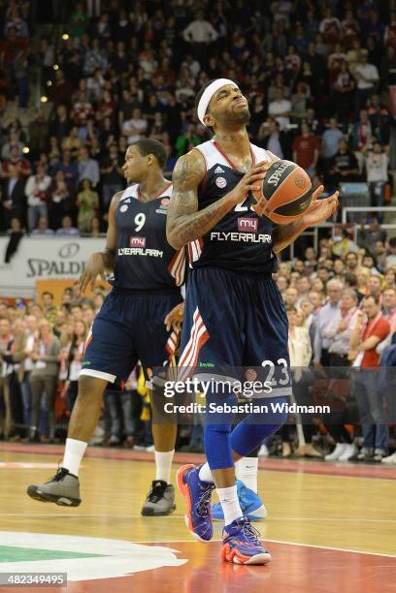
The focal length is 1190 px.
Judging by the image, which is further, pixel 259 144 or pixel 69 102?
pixel 69 102

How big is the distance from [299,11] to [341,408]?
13.5 meters

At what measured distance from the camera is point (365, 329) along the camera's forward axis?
13648mm

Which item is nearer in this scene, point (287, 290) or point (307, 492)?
point (307, 492)

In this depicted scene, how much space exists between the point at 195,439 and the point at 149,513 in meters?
6.89

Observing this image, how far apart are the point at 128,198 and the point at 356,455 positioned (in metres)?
6.47

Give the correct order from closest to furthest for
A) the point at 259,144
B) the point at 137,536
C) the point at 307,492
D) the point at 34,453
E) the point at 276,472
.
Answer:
1. the point at 137,536
2. the point at 307,492
3. the point at 276,472
4. the point at 34,453
5. the point at 259,144

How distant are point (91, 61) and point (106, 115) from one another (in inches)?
91.8

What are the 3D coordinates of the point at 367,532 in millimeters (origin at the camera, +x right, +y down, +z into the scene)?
(984, 1372, 6883)

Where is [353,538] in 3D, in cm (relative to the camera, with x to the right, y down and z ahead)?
(87, 135, 659)

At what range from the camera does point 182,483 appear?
22.0ft

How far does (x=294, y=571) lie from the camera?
5.34 meters

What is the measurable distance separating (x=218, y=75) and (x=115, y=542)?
62.4 feet

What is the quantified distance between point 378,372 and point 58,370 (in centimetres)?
567

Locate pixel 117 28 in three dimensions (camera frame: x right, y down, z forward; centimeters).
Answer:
(-176, -590, 2608)

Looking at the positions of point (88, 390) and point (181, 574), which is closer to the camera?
point (181, 574)

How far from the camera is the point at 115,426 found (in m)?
16.0

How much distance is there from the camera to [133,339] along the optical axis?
7941 millimetres

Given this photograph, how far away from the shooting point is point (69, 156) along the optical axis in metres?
23.3

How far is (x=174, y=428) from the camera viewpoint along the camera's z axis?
8055mm

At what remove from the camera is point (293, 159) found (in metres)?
20.8

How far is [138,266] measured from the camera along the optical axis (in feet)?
26.2

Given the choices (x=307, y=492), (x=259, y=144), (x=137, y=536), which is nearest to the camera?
(x=137, y=536)
